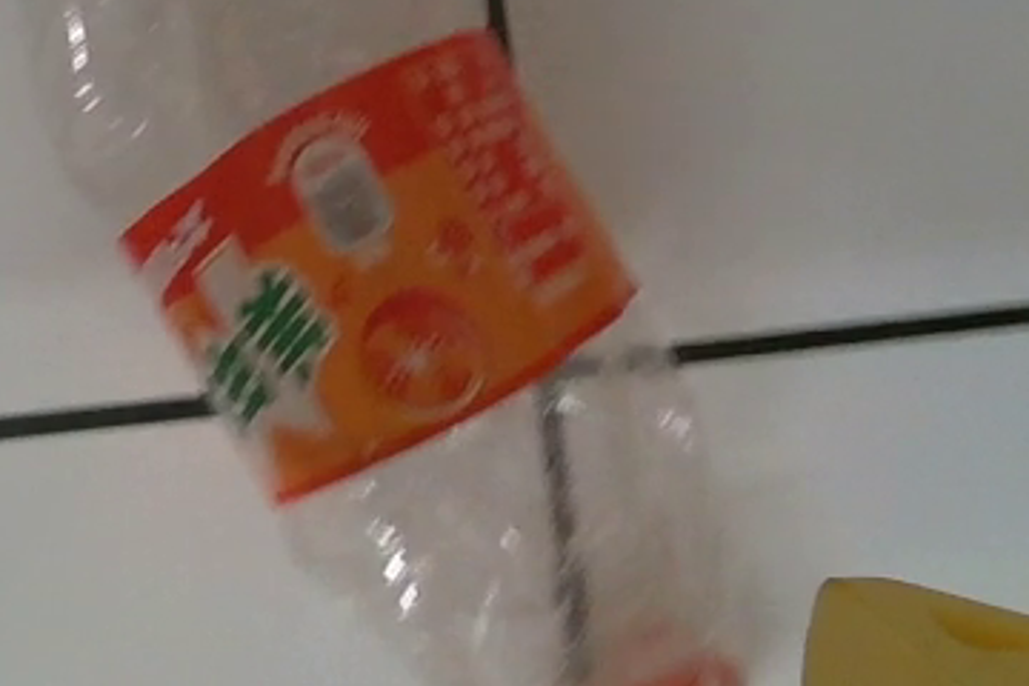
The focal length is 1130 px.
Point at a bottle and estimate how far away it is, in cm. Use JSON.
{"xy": [321, 167], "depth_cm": 13.0}
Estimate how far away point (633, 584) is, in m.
0.177
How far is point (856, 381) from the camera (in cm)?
18.4
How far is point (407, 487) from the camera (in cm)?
17.9
